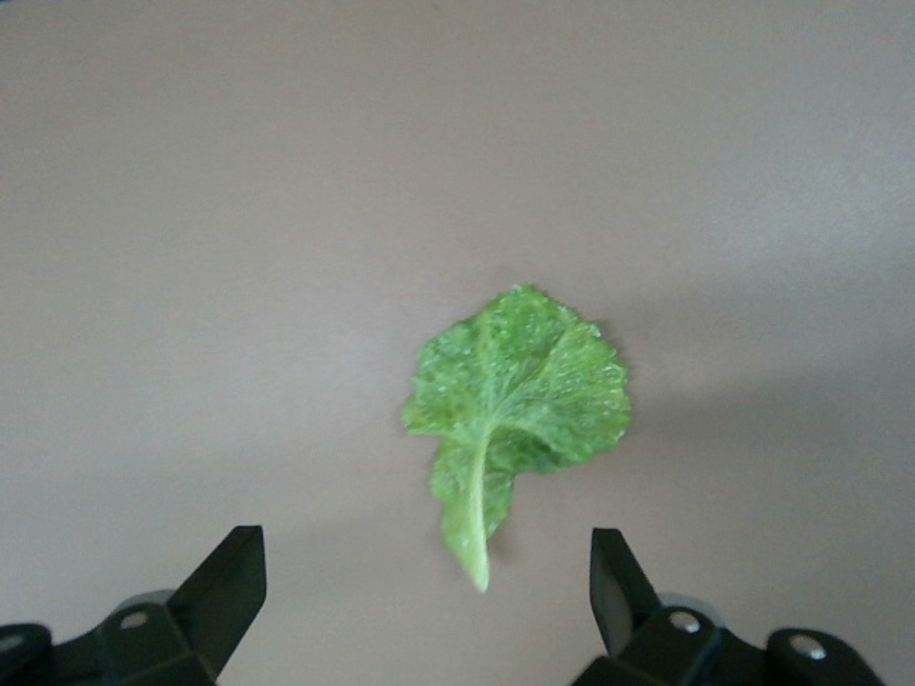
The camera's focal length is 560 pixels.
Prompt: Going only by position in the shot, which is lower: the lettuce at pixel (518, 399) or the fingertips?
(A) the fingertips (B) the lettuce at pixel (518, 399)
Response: A

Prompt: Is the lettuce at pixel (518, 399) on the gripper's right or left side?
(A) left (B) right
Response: B

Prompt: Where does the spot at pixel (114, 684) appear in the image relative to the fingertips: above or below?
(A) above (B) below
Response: B

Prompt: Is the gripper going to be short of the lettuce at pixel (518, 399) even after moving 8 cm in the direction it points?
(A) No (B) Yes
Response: B

